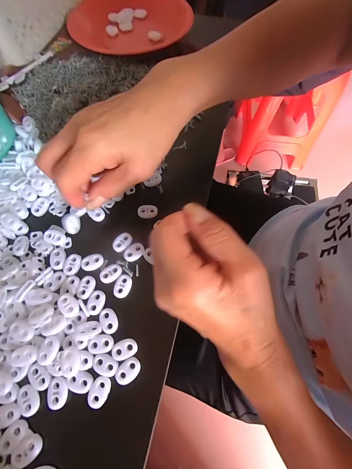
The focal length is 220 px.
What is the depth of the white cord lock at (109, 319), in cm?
20.5
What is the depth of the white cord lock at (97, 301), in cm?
21.0
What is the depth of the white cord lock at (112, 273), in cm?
22.2
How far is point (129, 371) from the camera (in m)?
0.186
